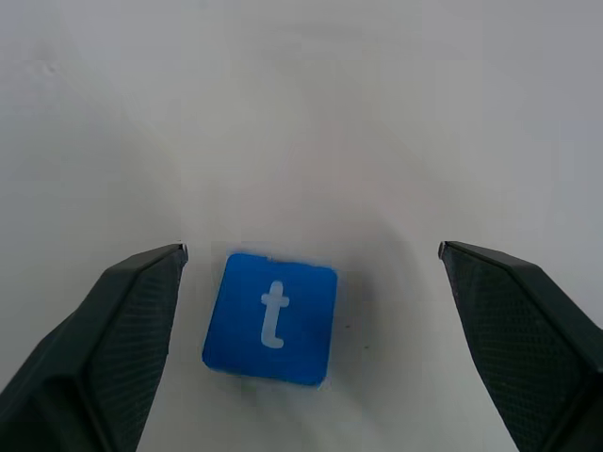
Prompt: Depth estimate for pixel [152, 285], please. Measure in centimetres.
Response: 7.8 centimetres.

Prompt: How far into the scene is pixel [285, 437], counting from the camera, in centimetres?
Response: 9.1 centimetres.

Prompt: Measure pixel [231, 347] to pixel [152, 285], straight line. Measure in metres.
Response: 0.028 metres.

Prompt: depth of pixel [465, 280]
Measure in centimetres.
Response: 9.0 centimetres.

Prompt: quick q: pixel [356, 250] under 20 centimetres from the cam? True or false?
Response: True.

